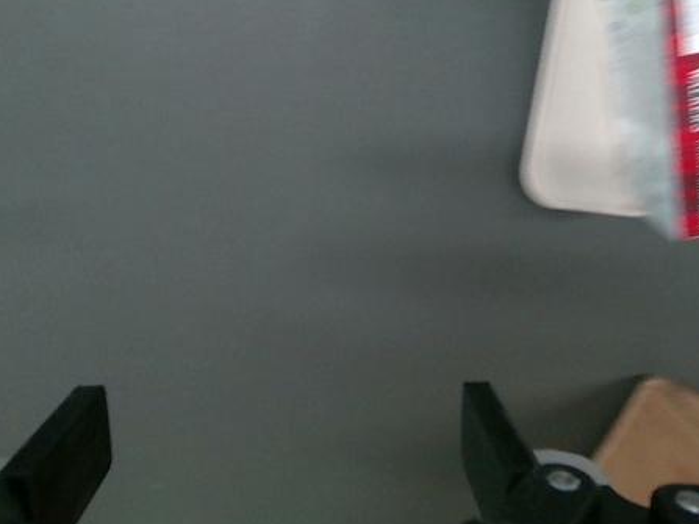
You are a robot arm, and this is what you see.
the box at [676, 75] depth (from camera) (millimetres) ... 383
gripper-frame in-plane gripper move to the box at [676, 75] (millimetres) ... 237 right, 89 up
